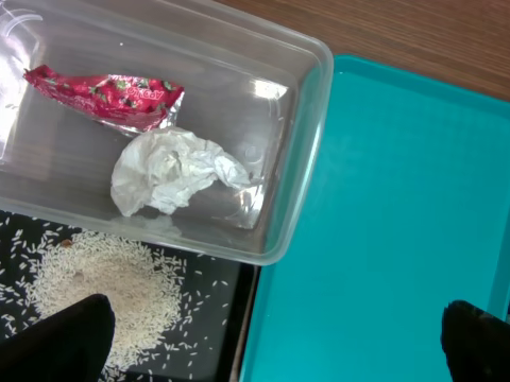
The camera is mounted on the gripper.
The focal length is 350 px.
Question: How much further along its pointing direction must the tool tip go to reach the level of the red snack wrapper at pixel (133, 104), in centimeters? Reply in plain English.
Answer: In the gripper's forward direction, the gap from the tips to the red snack wrapper at pixel (133, 104) measures 26.0cm.

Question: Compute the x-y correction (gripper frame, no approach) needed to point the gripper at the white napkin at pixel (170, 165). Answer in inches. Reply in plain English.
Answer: To center the white napkin at pixel (170, 165) on the tool axis, the gripper moves 4.0in to the left and 1.9in down.

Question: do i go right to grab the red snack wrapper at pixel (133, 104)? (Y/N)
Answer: N

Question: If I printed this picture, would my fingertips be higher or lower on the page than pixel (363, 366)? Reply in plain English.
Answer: In the picture, the fingertips appear higher than pixel (363, 366).

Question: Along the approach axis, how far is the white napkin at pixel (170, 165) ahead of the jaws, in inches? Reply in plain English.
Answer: The forward distance from the fingertips along the approach axis to the white napkin at pixel (170, 165) is 9.1in.

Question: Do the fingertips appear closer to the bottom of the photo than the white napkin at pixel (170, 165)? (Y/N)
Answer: Y.

